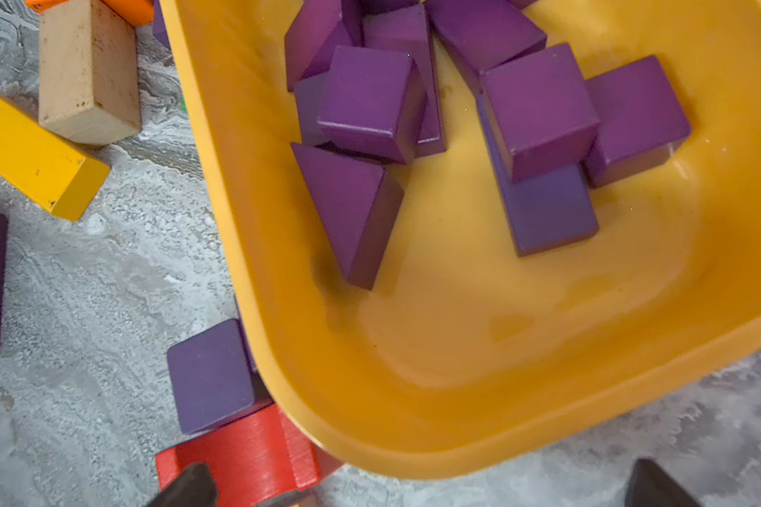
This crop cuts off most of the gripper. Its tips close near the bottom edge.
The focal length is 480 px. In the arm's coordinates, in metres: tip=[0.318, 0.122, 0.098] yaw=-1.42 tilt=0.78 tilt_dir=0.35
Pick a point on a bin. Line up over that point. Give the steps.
Bin: pixel (503, 332)
Spot straight below the gripper: (430, 472)
Offset right in the image: about 0.019 m
Offset up in the image: about 0.036 m
Image right, in the arm's axes = (cos(yaw), sin(yaw)) = (cos(-1.42), sin(-1.42)) = (0.150, -0.989)
Image up, in the arm's axes = (-sin(yaw), cos(yaw)) = (0.989, 0.150)
Move = offset right * image right + offset up * image up = 0.019 * (0.150, -0.989) + 0.036 * (0.989, 0.150) = (0.038, -0.013) m
Target = tip + move = (0.318, 0.122) + (0.038, -0.013) = (0.356, 0.109) m
Length of the move = sqrt(0.038^2 + (-0.013)^2) = 0.040 m
Lined up to begin with (within 0.02 m)? 0.040 >= 0.02, so no
